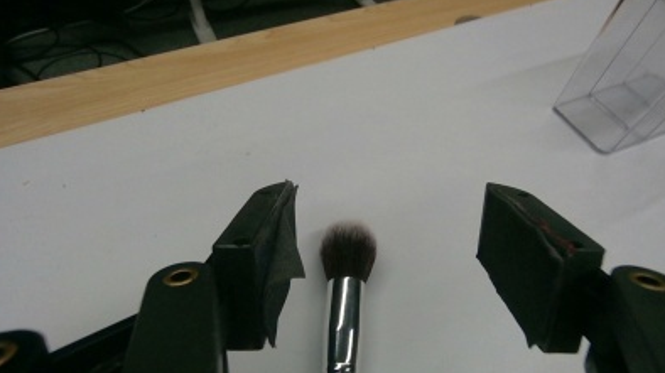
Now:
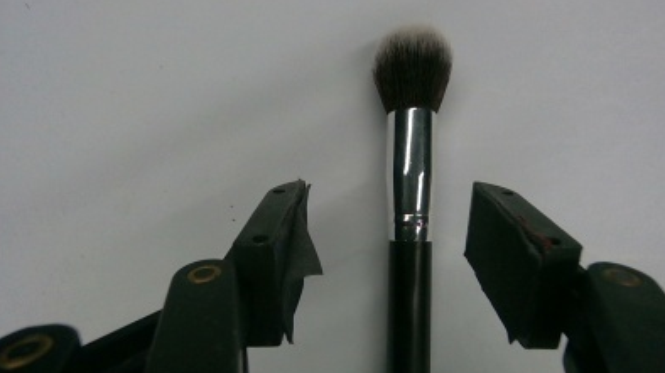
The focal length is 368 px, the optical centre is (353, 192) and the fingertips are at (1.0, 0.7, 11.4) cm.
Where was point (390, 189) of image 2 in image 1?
[325, 343]
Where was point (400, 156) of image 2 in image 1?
[335, 314]
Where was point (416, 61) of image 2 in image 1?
[349, 244]
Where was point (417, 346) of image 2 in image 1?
out of view
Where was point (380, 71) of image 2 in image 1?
[324, 250]
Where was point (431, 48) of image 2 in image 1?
[360, 235]
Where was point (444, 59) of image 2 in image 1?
[370, 245]
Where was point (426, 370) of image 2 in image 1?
out of view
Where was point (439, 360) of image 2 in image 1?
out of view
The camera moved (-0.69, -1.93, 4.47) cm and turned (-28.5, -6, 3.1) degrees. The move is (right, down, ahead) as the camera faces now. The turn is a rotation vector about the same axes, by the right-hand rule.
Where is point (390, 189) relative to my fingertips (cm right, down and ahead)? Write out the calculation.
In image 1: (325, 343)
Lens distortion: small
Corrected for the turn = (325, 343) rotated by (28.5, 6, -3.1) degrees = (368, 152)
Disparity in y = 152 - 189 = -37 px
Pixels from centre = 152 - 192 = -40 px
Depth = (focal length * move down - pixels from centre * move ahead) / disparity = (368 * (-1.93) - (-40) * 4.47) / (-37) = (-710.24 - (-178.8)) / (-37) = -531.44 / (-37) = 14.4 cm
Right of the camera = (x - centre x) * depth / focal length = (390 - 353) * 14.4 / 368 = 1.4 cm
Down from the camera = (y - centre y) * depth / focal length = (189 - 192) * 14.4 / 368 = -0.1 cm
Offset = (right, down, depth) - fingertips = (1.4, -0.1, 14.4) - (1.0, 0.7, 11.4) = (0.4, -0.8, 3.0) cm
Between the fingers? no
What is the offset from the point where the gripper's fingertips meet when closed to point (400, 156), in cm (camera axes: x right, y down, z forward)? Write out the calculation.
In image 1: (335, 314)
Lens distortion: small
Corrected for the turn = (335, 314) rotated by (28.5, 6, -3.1) degrees = (376, 126)
Disparity in y = 126 - 156 = -30 px
Pixels from centre = 126 - 192 = -66 px
Depth = (focal length * move down - pixels from centre * move ahead) / disparity = (368 * (-1.93) - (-66) * 4.47) / (-30) = (-710.24 - (-295.02)) / (-30) = -415.22 / (-30) = 13.8 cm
Right of the camera = (x - centre x) * depth / focal length = (400 - 353) * 13.8 / 368 = 1.8 cm
Down from the camera = (y - centre y) * depth / focal length = (156 - 192) * 13.8 / 368 = -1.4 cm
Offset = (right, down, depth) - fingertips = (1.8, -1.4, 13.8) - (1.0, 0.7, 11.4) = (0.8, -2.1, 2.4) cm
Between the fingers? no
